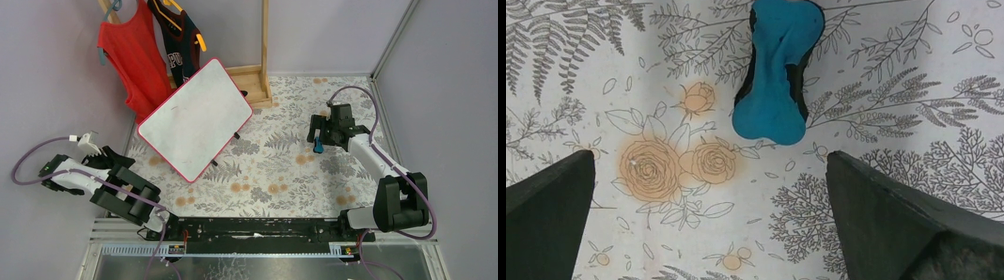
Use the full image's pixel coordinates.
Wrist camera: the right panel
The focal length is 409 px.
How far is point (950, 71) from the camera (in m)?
0.205
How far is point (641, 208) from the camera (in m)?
0.260
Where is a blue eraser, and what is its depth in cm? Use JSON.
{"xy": [774, 73], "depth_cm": 19.9}
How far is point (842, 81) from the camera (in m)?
0.217
